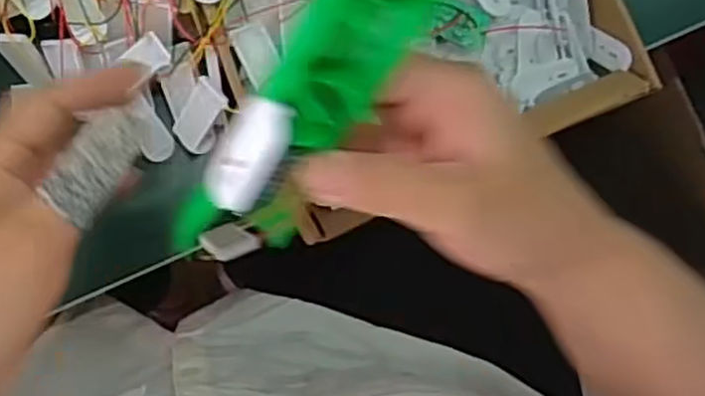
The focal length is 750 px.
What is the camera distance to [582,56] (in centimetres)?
46.7

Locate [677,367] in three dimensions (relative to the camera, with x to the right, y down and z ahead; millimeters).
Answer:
(119, 62, 320)

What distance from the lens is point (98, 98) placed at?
0.287 m

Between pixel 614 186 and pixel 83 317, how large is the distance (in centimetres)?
60.7

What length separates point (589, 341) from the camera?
335 mm

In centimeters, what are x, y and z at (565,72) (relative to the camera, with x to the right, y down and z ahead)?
(11.9, -7.5, 46.3)

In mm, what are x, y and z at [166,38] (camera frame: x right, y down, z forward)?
(-106, -91, 410)

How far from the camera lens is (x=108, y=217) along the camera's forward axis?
438 mm

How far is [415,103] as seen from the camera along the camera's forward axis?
281 millimetres

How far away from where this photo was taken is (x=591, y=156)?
2.926 feet

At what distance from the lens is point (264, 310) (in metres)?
0.509

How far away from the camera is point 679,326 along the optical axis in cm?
31.5

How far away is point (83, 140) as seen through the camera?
260 mm
